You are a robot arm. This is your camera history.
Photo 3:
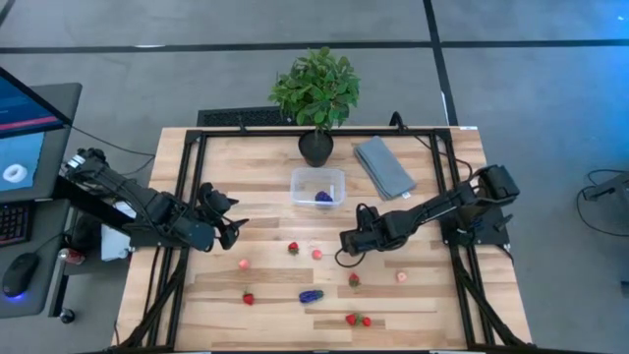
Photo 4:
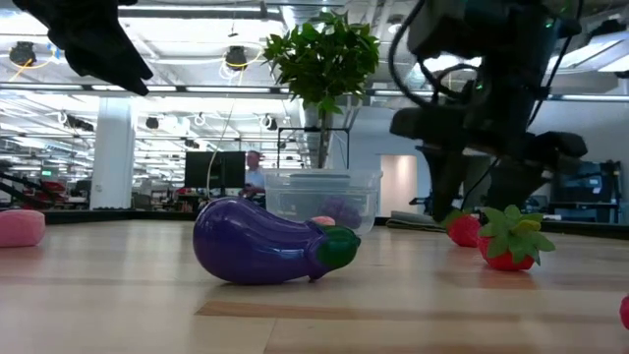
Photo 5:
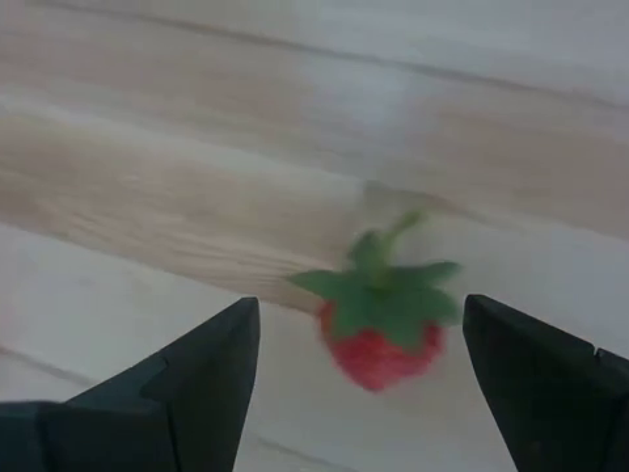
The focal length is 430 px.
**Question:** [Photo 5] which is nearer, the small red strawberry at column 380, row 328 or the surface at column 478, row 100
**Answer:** the small red strawberry at column 380, row 328

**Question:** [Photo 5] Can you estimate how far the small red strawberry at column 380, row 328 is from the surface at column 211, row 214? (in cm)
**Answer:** 6.7 centimeters

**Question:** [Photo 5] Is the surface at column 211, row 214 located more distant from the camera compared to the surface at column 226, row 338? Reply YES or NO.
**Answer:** YES

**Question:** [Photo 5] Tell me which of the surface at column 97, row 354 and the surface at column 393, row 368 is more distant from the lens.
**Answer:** the surface at column 97, row 354

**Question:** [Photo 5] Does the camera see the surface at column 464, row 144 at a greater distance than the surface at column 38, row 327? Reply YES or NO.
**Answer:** NO

